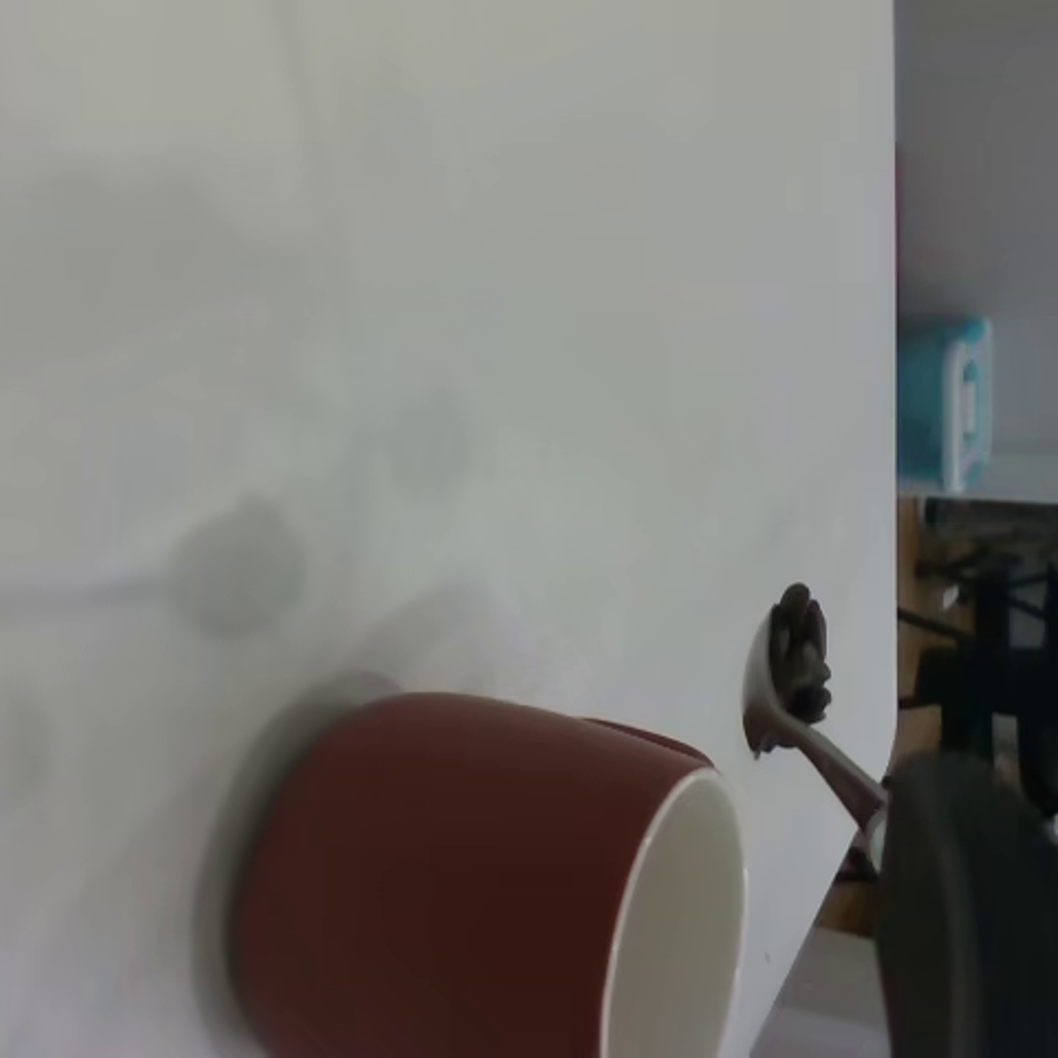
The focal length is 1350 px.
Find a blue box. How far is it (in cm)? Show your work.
Position in the image: (951, 400)
Edge pixels: (945, 316), (945, 494)
Size in pixels = 494 - 316 = 178 px
Real size ≈ 19.3 cm
Depth = focal length × real size / size in pixels = 1350 × 19.3 / 178 = 146.4 cm
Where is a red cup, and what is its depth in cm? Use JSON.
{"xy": [439, 884], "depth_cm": 25.5}
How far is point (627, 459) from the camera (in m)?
0.44
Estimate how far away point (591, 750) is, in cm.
27.5
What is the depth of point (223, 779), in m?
0.28
